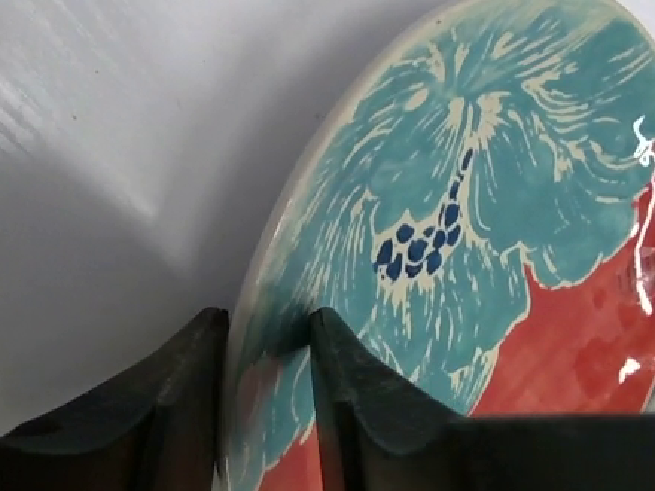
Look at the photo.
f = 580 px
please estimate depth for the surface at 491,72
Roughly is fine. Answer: Roughly 16cm.
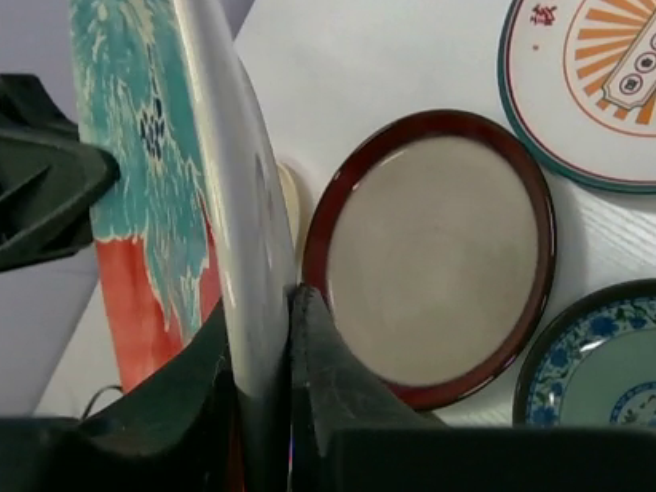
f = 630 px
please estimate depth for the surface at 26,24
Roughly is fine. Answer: Roughly 58cm.
